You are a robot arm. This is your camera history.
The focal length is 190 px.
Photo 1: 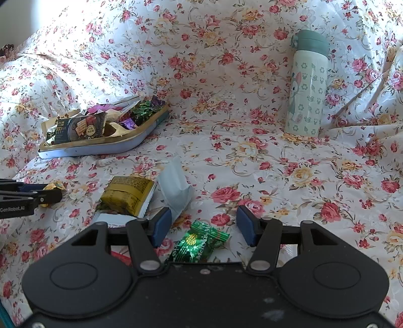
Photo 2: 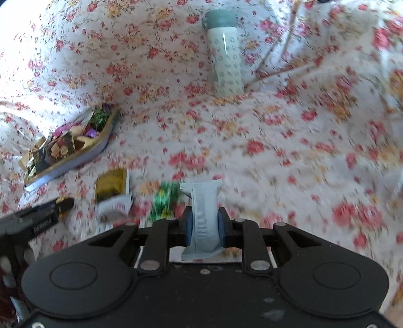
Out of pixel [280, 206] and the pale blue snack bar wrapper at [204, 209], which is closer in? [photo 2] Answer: the pale blue snack bar wrapper at [204, 209]
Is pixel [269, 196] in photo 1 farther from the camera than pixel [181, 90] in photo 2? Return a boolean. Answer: false
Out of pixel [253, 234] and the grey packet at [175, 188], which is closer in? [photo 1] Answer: pixel [253, 234]
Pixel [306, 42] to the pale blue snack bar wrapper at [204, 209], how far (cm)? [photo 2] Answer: about 32.3 centimeters
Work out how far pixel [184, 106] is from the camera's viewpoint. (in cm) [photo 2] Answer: about 37.8 centimeters
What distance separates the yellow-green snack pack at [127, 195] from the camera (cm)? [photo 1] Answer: about 16.9 centimeters
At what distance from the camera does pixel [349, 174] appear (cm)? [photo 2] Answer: about 16.0 centimeters
